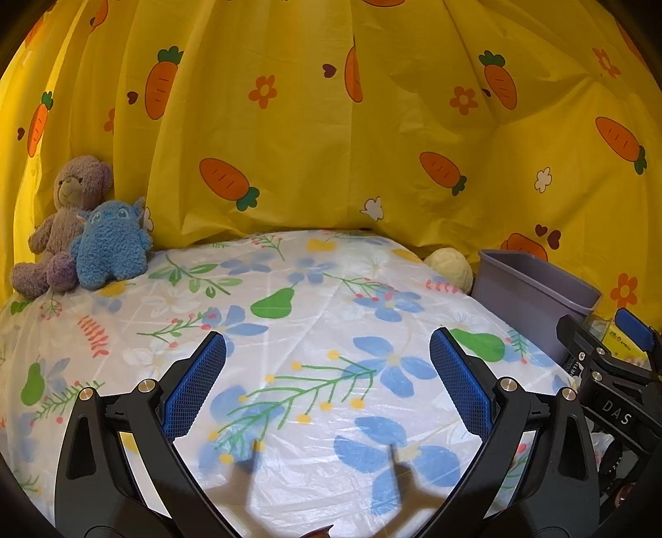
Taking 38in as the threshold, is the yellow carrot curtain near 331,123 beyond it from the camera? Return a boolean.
False
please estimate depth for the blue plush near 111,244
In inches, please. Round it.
14in.
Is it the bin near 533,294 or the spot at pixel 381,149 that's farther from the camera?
My answer is the spot at pixel 381,149.
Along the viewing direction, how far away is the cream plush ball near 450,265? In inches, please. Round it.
About 21in.
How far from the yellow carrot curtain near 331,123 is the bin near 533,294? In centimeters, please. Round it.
46cm or so.
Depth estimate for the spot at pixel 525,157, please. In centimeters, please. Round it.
Approximately 48cm.
